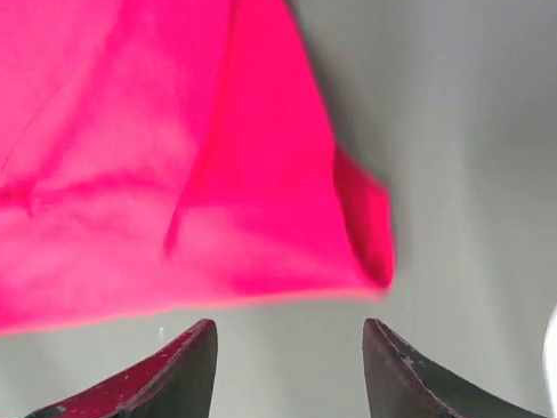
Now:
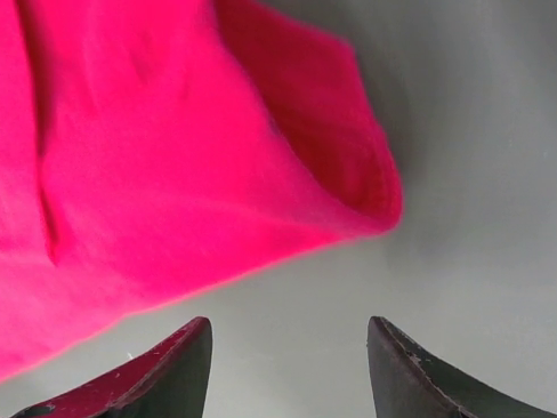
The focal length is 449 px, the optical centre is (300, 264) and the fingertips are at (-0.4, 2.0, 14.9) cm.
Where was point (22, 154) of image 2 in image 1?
[174, 189]
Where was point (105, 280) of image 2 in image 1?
[185, 276]
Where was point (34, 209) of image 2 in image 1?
[166, 223]
